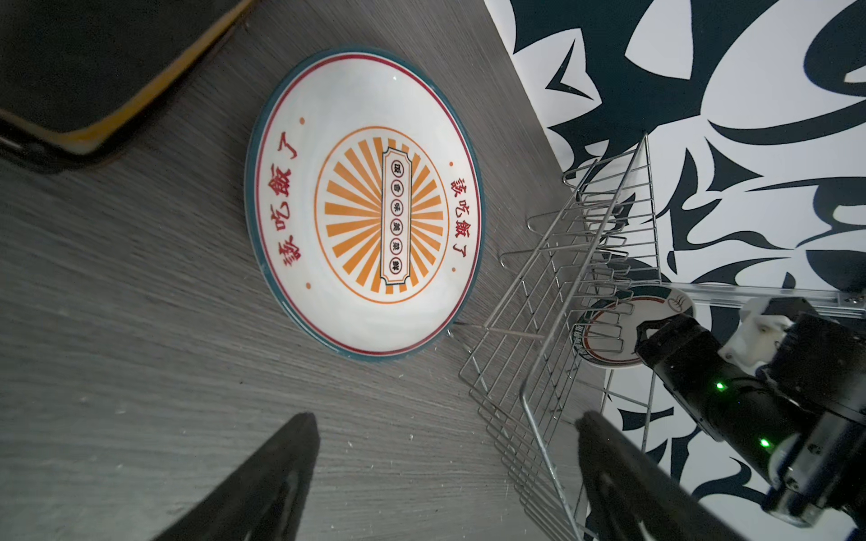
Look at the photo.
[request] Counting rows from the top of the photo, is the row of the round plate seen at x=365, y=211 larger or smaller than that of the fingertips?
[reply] Smaller
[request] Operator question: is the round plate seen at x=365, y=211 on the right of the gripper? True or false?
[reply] False
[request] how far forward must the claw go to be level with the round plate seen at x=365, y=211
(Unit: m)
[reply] 0.151 meters
